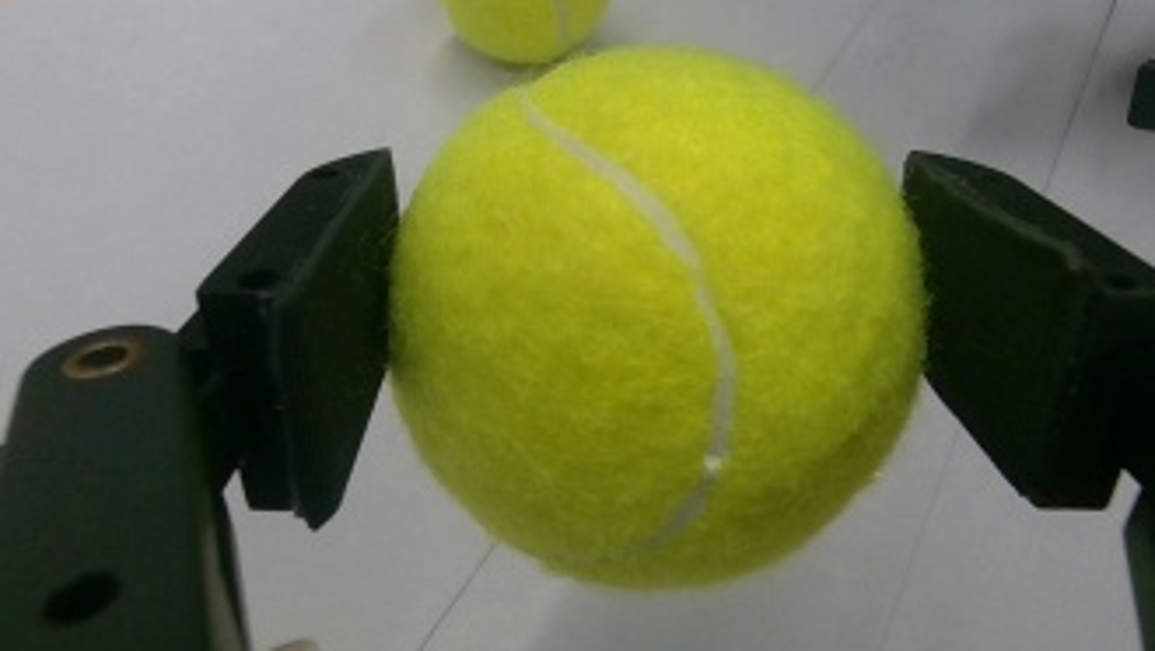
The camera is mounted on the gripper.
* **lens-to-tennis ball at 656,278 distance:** 8.1cm
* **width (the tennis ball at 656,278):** 6.6cm
